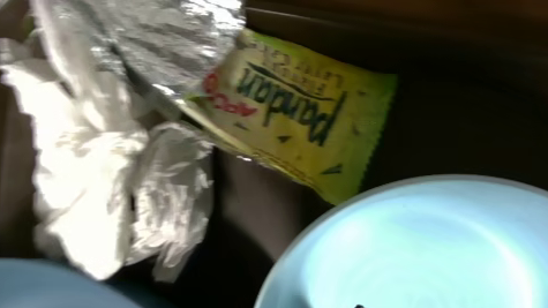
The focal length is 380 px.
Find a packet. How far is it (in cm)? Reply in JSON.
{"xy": [291, 105], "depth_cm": 14.6}
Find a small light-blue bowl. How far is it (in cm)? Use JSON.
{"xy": [465, 254], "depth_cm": 14.6}
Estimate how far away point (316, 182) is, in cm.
14.0
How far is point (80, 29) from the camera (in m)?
0.12
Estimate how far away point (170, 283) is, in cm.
15.5
